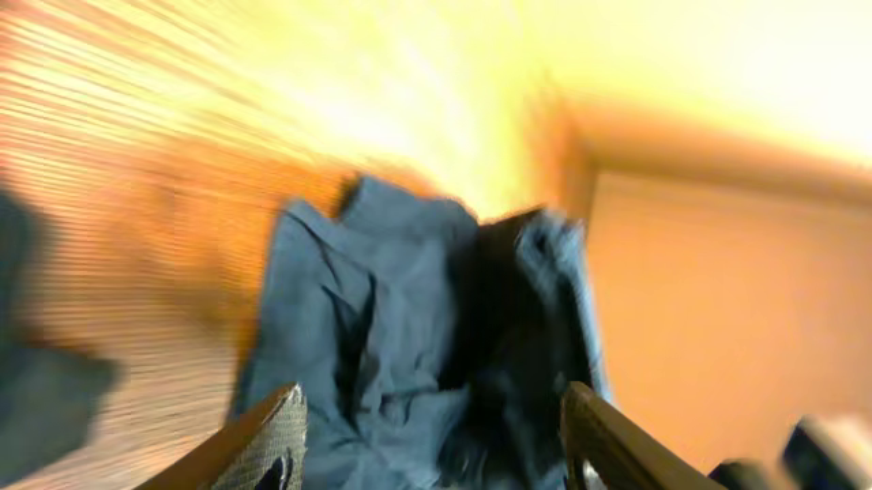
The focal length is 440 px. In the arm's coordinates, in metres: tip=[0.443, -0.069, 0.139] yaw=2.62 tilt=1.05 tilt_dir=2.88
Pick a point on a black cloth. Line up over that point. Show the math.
Black cloth: at (428, 328)
Going straight down, the gripper lands at: (96, 281)
Offset right in the picture ≈ 0.198 m
Offset up in the picture ≈ -0.087 m
Picture right, in the arm's axes = (cos(yaw), sin(yaw)) = (cos(2.62), sin(2.62)) = (-0.867, 0.498)
Picture up, in the arm's axes = (-sin(yaw), cos(yaw)) = (-0.498, -0.867)
Move = offset right · picture right + offset up · picture up = 0.198 · (-0.867, 0.498) + (-0.087) · (-0.498, -0.867) = (-0.128, 0.174) m
New position = tip + move = (0.443, -0.069) + (-0.128, 0.174) = (0.315, 0.105) m
Length of the move = √((-0.128)² + 0.174²) = 0.216 m
Already lined up (within 0.02 m)? 0.216 ≥ 0.02, so no
